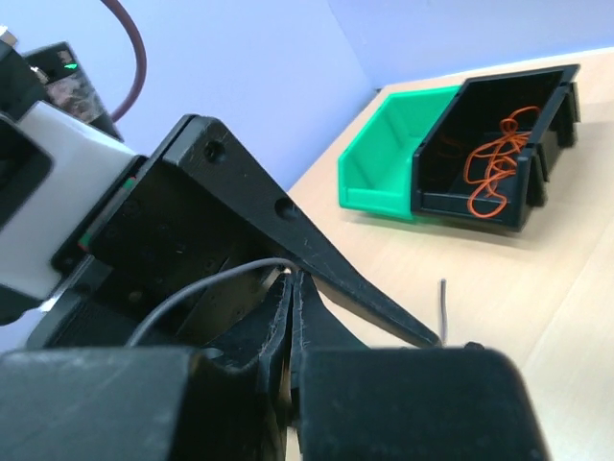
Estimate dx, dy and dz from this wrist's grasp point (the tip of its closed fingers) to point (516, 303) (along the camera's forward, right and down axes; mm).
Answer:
(176, 185, 42)

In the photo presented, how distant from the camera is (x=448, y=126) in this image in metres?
0.43

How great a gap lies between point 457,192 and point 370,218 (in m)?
0.12

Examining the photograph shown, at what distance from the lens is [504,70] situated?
1.911 ft

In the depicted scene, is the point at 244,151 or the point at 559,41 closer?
the point at 244,151

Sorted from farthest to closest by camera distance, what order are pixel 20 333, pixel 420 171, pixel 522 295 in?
1. pixel 20 333
2. pixel 420 171
3. pixel 522 295

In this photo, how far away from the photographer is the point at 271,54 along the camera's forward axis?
69.6cm

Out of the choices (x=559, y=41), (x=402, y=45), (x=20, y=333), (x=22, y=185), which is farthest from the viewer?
(x=402, y=45)

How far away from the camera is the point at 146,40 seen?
1.909ft

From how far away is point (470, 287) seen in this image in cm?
36.2

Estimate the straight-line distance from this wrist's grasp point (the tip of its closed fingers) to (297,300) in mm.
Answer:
38

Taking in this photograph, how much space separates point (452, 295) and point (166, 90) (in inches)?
20.97

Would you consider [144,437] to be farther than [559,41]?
No

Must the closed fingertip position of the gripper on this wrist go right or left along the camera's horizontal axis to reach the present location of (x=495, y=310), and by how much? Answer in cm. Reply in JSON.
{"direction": "right", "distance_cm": 16.9}

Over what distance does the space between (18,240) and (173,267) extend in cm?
4.6

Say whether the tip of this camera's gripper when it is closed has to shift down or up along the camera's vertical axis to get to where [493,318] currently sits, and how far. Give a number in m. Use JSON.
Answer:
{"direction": "down", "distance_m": 0.055}

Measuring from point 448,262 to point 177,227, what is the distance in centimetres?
32.8

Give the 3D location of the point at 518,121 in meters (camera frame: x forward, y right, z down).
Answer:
(0.440, 0.246, -0.131)

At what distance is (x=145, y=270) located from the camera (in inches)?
5.08

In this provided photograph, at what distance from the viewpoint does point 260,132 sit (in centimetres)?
71.6

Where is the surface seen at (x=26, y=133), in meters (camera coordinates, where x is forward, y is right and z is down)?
(0.103, -0.078, -0.027)

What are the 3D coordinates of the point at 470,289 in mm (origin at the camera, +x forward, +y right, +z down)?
(360, 154, 54)

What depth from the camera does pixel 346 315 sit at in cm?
42.9

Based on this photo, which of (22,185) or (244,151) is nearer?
(22,185)

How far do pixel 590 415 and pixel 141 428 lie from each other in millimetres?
311

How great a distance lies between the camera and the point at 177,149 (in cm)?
12.4

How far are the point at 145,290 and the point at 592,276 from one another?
1.098ft
